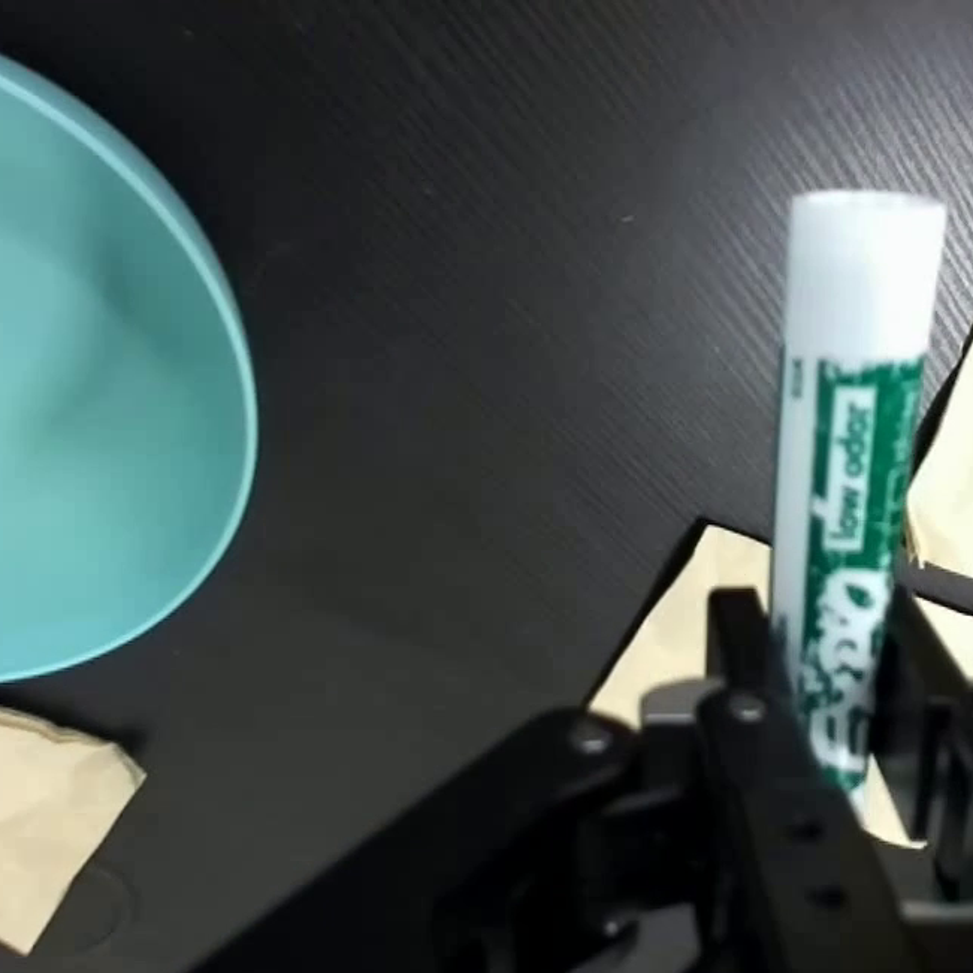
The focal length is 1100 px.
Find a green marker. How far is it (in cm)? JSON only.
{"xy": [848, 495], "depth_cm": 14.1}
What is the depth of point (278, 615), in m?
0.39
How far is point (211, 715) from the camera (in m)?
0.41
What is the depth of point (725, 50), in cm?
30.3
